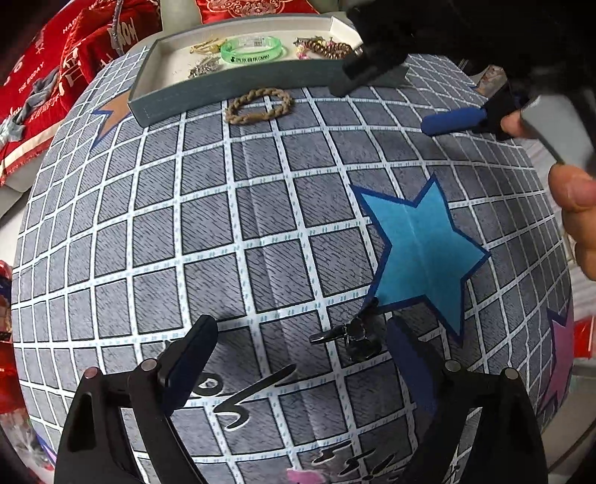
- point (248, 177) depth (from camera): 14.6 cm
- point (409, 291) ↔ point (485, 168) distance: 19.1 cm
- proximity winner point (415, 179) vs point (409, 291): point (409, 291)
